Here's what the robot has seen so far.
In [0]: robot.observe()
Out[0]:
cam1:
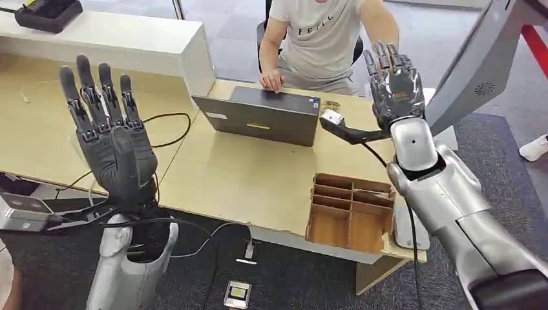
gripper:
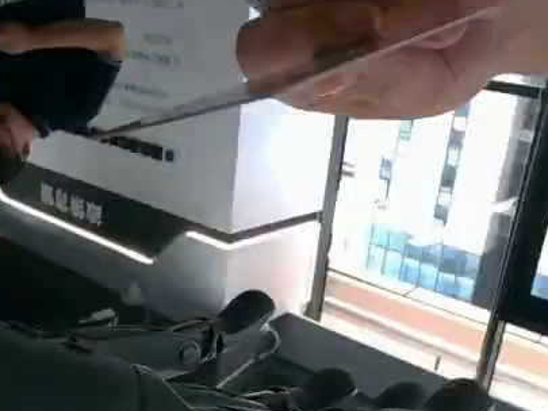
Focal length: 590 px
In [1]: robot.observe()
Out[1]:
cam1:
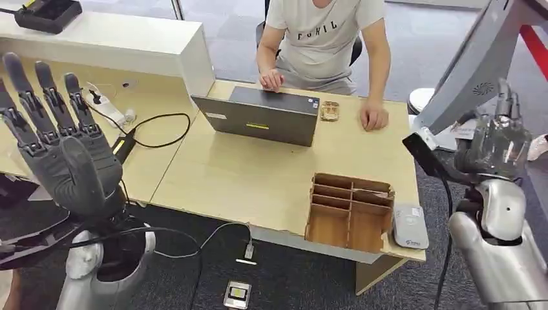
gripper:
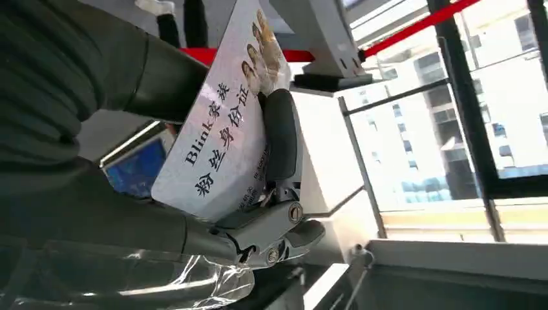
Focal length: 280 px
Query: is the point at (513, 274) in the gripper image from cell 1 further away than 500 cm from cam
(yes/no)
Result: No.
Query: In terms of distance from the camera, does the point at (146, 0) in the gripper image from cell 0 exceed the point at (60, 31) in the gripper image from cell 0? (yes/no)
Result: Yes.
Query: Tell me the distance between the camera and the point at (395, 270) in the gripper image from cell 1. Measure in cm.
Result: 344 cm.
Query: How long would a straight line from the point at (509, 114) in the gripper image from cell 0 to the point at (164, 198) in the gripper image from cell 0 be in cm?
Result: 218 cm.
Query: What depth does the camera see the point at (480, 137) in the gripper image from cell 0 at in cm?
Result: 367 cm.
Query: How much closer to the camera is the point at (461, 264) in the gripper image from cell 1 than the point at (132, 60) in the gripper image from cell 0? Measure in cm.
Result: 76 cm.
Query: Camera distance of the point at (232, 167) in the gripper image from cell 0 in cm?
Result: 334 cm.
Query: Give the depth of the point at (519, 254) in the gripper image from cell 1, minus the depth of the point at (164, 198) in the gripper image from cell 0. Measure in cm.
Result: -109 cm.
